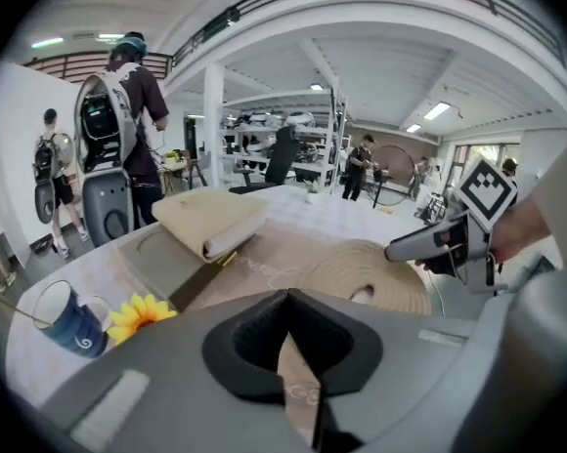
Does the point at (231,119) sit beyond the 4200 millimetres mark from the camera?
No
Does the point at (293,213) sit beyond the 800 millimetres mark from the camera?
No
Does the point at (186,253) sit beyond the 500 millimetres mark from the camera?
No
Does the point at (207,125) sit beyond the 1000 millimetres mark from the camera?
Yes
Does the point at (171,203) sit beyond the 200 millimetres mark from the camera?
Yes
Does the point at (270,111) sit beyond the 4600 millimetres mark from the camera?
No
